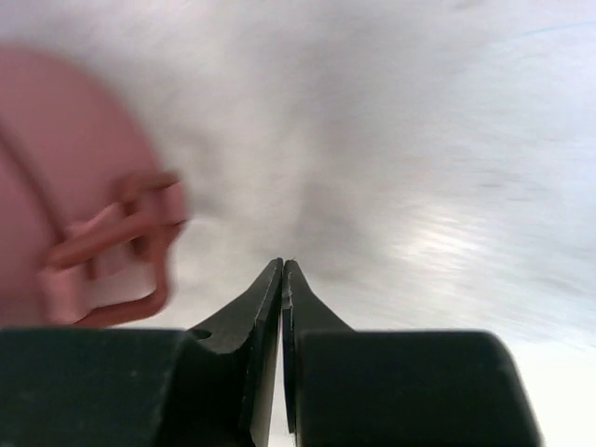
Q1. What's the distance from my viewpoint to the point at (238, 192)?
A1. 17.0 cm from the camera.

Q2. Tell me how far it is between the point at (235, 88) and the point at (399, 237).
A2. I get 9.6 cm.

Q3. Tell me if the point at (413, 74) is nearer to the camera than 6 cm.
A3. No

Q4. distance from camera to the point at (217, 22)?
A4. The depth is 14.5 cm.

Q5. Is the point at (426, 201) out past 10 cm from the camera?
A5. Yes

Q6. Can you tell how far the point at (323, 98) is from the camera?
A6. About 14.8 cm from the camera.

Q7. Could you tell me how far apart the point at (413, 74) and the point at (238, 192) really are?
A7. About 8.9 cm, straight-line.

